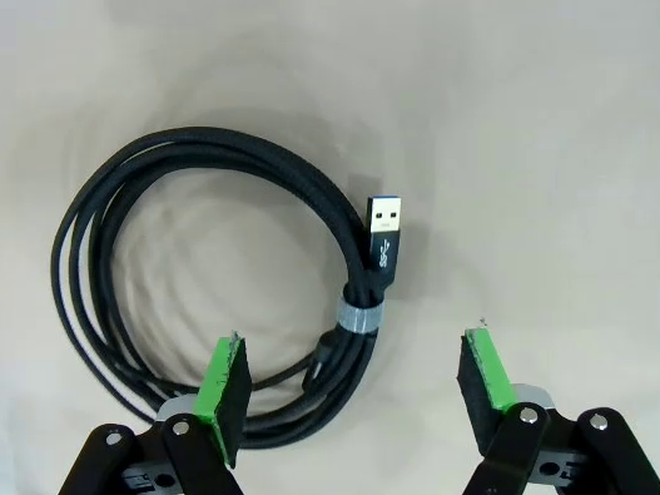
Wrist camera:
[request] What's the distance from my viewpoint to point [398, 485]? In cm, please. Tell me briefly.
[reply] Relative to the camera, point [398, 485] sits at a depth of 22.8 cm.
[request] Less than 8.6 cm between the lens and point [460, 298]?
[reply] no
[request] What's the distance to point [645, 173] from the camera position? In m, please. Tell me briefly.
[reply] Point [645, 173] is at a depth of 0.160 m.
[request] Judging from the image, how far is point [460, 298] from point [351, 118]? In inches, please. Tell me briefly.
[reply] Straight-line distance, point [460, 298] to point [351, 118]: 3.5 in.
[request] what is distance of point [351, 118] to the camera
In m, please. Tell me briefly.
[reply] Point [351, 118] has a depth from the camera of 0.171 m.
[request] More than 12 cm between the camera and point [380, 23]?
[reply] yes
